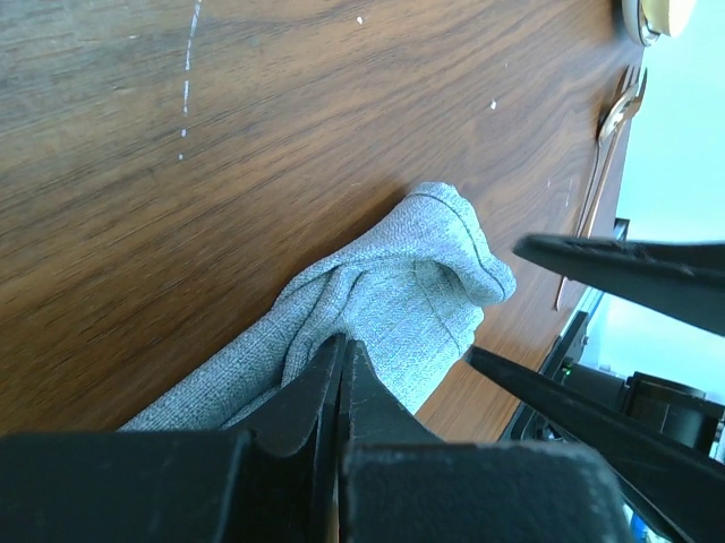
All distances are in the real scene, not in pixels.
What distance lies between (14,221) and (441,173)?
15.2 centimetres

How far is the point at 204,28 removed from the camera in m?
0.096

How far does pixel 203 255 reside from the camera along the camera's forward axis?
110 millimetres

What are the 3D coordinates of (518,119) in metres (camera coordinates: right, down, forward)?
(0.082, -0.087, 0.244)

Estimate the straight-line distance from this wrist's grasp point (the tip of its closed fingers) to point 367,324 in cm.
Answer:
1.1

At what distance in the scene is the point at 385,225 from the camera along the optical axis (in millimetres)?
150

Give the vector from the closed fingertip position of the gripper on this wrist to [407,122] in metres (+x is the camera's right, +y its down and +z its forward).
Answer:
(0.022, -0.081, 0.015)

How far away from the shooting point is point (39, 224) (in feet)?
0.267

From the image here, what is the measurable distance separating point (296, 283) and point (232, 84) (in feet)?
0.188

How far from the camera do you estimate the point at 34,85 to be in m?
0.076

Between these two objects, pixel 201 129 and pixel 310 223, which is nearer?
pixel 201 129

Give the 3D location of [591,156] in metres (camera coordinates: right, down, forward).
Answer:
(0.200, -0.107, 0.395)

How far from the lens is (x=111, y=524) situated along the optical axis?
0.029 metres

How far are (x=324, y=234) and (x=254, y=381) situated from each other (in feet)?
0.167

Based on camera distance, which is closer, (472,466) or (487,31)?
(472,466)

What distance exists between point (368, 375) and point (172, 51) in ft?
0.276

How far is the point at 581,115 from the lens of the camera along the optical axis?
34.1 cm

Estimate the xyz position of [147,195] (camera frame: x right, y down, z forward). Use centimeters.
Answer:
(-4.8, -1.7, 9.6)

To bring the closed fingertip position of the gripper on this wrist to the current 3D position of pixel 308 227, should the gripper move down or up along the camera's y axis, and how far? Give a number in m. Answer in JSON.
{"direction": "up", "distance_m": 0.039}

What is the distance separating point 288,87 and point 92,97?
0.162ft

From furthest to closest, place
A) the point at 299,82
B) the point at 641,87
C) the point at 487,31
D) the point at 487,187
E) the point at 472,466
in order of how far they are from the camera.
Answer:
the point at 641,87 → the point at 487,187 → the point at 487,31 → the point at 299,82 → the point at 472,466

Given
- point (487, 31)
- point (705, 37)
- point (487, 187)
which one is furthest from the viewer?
point (705, 37)

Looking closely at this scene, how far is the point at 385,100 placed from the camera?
0.151 meters

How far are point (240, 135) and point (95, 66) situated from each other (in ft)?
0.112

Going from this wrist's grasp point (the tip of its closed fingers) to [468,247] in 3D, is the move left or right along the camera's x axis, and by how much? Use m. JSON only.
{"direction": "right", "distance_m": 0.043}

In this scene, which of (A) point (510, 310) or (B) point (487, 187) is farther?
(A) point (510, 310)

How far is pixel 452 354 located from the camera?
0.587ft
